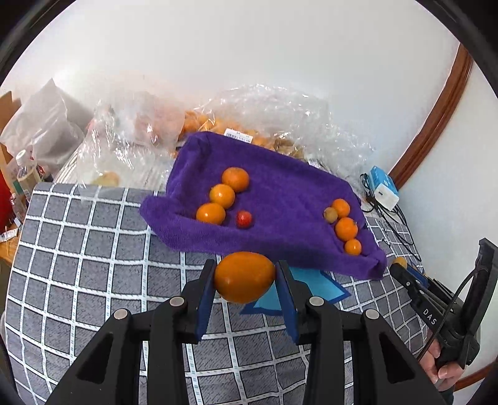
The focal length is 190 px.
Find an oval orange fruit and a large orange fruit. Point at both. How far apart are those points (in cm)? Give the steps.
Oval orange fruit: at (211, 212), depth ≈ 21.9 cm
Large orange fruit: at (244, 276), depth ≈ 10.2 cm
Difference in the image plane ≈ 5.4 cm
Depth difference = 21.9 - 10.2 = 11.7 cm
Straight-line distance = sqrt(difference in the image plane^2 + depth difference^2) = sqrt(5.4^2 + 11.7^2) = 12.9 cm
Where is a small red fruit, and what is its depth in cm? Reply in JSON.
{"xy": [244, 218], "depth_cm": 24.1}
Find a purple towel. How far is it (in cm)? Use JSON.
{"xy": [288, 196], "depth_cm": 33.0}
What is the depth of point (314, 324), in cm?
6.7
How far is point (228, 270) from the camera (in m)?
0.10
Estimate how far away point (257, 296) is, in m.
0.11
